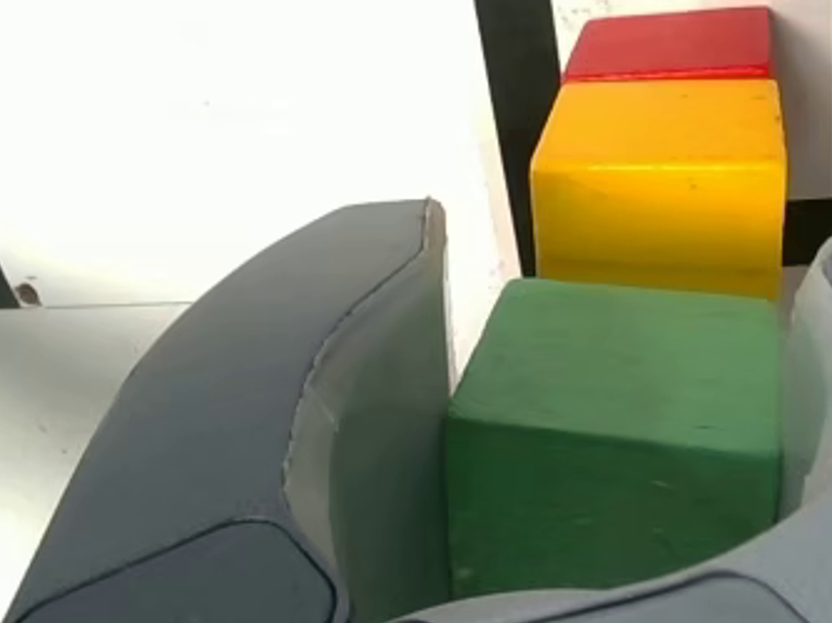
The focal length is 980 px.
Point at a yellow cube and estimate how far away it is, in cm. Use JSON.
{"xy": [661, 173], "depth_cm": 15.4}
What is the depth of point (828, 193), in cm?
23.2
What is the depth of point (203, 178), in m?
0.274
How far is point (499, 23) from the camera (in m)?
0.230
